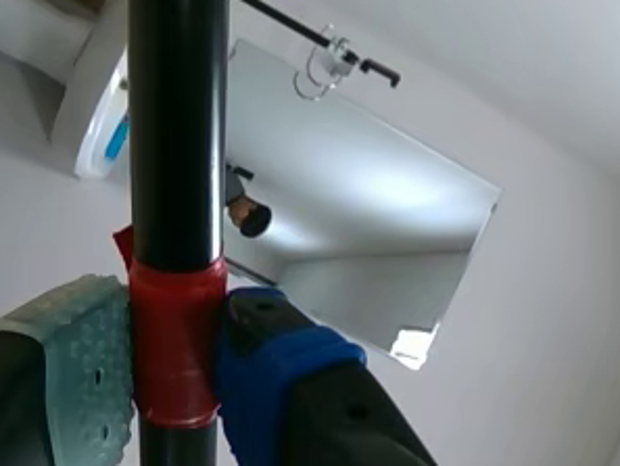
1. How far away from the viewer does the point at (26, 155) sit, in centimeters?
223.3 cm
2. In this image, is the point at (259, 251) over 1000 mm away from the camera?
yes
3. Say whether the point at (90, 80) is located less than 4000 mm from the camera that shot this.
yes
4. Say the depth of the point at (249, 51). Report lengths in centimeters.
243.5 cm
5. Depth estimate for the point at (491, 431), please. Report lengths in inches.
99.8 in
